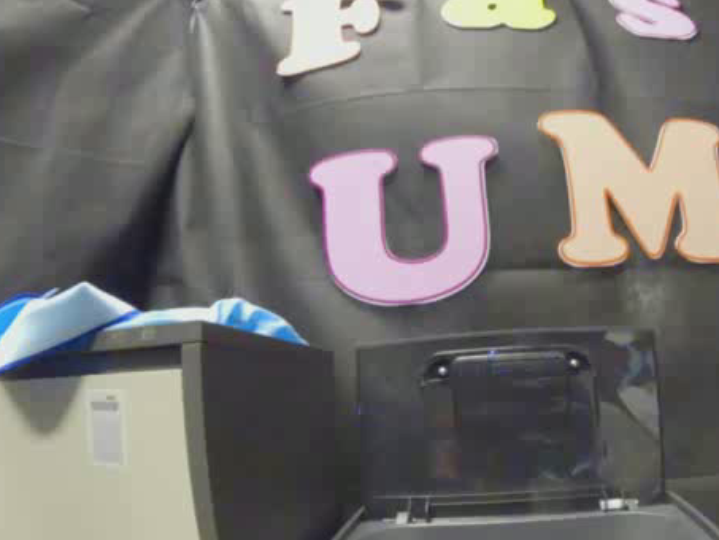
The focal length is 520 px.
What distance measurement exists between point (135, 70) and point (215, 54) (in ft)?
0.645

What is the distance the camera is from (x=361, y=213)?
84.8 centimetres

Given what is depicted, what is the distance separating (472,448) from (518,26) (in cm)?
88.2

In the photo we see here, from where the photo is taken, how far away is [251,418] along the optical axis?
36.9 cm

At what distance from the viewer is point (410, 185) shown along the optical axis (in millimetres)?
833

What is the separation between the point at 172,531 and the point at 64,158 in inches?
27.26

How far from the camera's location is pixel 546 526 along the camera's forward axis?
0.447 m

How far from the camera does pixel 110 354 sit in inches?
12.77

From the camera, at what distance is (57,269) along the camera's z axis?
69.6cm

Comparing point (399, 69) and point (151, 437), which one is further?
point (399, 69)

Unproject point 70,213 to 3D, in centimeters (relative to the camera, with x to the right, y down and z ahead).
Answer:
(-45.1, -12.7, 72.4)

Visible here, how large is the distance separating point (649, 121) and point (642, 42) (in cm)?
23.9

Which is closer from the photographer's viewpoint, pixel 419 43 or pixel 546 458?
pixel 546 458

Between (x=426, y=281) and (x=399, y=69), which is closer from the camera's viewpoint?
(x=426, y=281)

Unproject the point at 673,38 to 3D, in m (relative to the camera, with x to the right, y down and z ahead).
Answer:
(0.574, -0.584, 0.812)

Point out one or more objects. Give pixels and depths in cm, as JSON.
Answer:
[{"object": "beige cabinet", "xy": [72, 507], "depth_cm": 30.6}]

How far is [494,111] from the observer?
2.705ft

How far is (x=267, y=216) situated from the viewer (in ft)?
2.961
